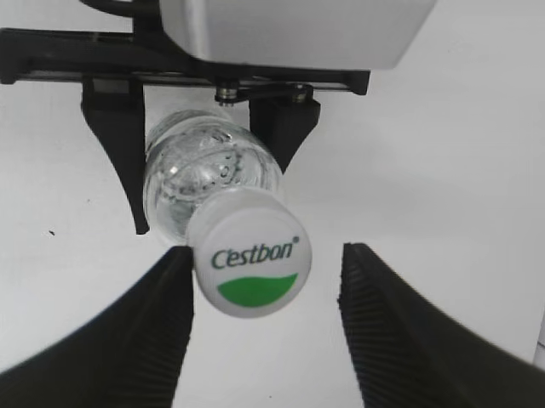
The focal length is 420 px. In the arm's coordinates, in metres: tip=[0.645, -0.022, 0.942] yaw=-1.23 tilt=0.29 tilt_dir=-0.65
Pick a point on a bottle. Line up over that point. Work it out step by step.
Bottle: pixel (205, 182)
Going straight down, the gripper lands at: (270, 275)
Gap right in the image: about -0.013 m
Gap up in the image: about 0.020 m
Image right, in the arm's axes = (cos(yaw), sin(yaw)) = (cos(-1.23), sin(-1.23)) = (0.334, -0.942)
Image up, in the arm's axes = (-sin(yaw), cos(yaw)) = (0.942, 0.334)
Move = gap right * image right + gap up * image up = -0.013 * (0.334, -0.942) + 0.020 * (0.942, 0.334) = (0.014, 0.019) m
Target = tip + move = (0.645, -0.022) + (0.014, 0.019) = (0.659, -0.003) m
Length of the move = sqrt(0.014^2 + 0.019^2) = 0.024 m
Lined up before moving (within 0.02 m)? 0.024 >= 0.02, so no
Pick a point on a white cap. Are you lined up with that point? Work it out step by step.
White cap: pixel (252, 252)
Going straight down, the gripper lands at: (270, 275)
Gap right in the image: about -0.009 m
Gap up in the image: about 0.015 m
Image right, in the arm's axes = (cos(yaw), sin(yaw)) = (cos(-1.23), sin(-1.23)) = (0.334, -0.942)
Image up, in the arm's axes = (-sin(yaw), cos(yaw)) = (0.942, 0.334)
Move = gap right * image right + gap up * image up = -0.009 * (0.334, -0.942) + 0.015 * (0.942, 0.334) = (0.011, 0.013) m
Target = tip + move = (0.645, -0.022) + (0.011, 0.013) = (0.656, -0.009) m
Length of the move = sqrt(0.011^2 + 0.013^2) = 0.017 m
Lined up (within 0.02 m)? 0.017 < 0.02, so yes
